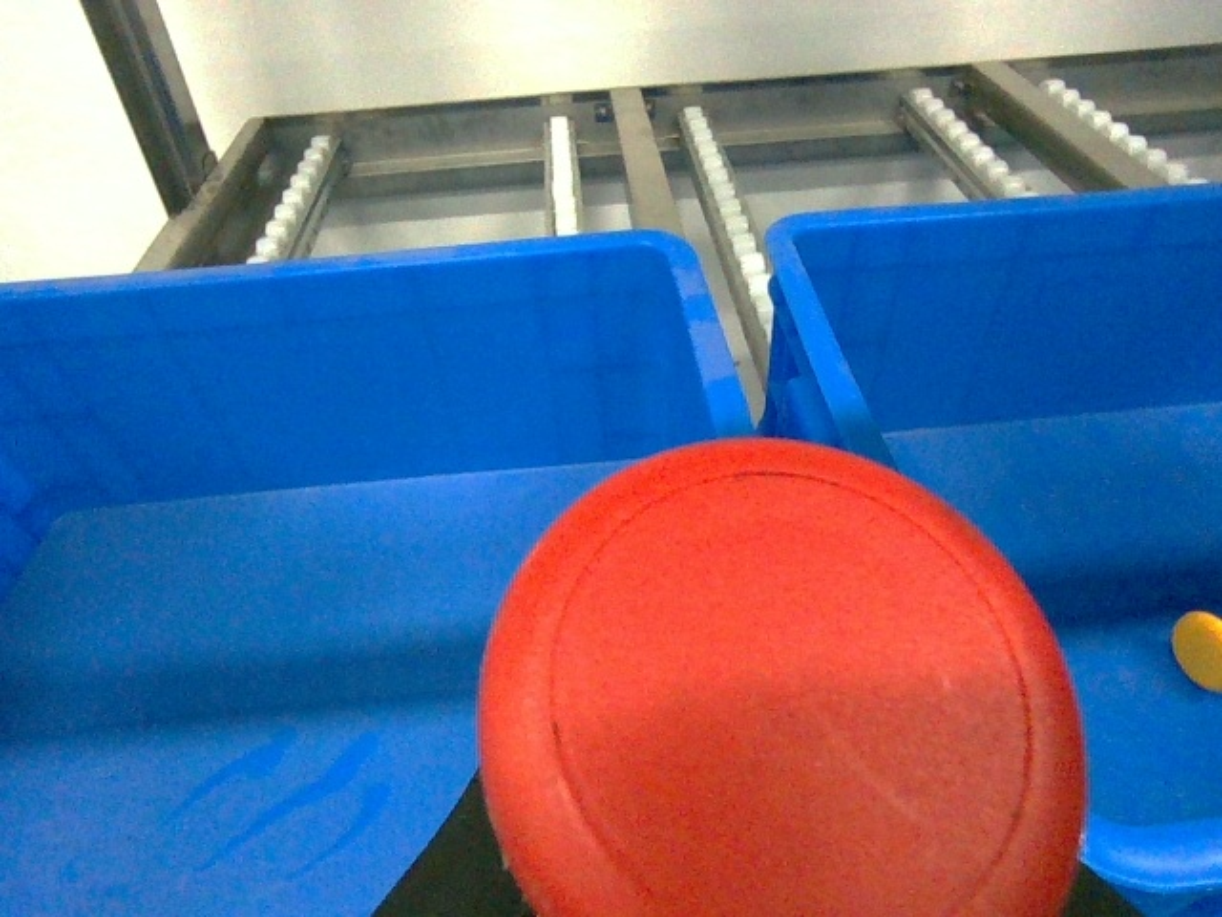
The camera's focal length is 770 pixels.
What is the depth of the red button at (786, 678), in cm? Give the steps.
True size ≈ 5.2 cm
Endpoints: (482, 678), (1068, 678)
Size in pixels = 1068 - 482 = 586 px
Distance from the camera = focal length × true size / size in pixels = 770 × 5.2 / 586 = 6.8 cm
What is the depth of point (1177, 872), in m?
0.177
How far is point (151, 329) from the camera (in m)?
0.402
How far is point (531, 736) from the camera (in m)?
0.065
